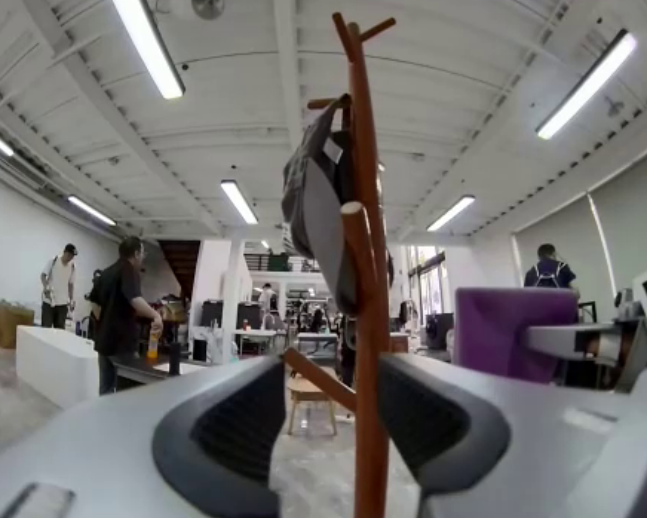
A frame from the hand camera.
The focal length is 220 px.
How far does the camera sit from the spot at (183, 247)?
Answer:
4.382 meters.
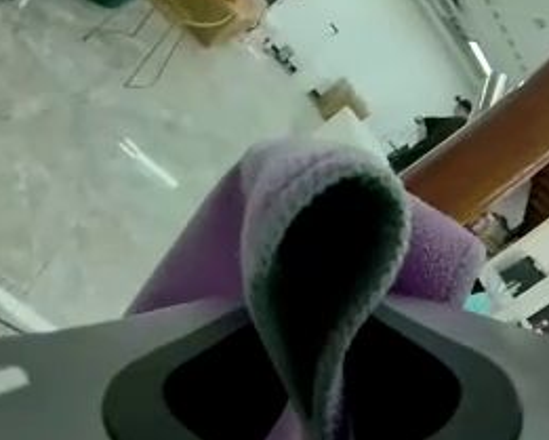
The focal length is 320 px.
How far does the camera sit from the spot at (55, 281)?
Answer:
0.937 meters.
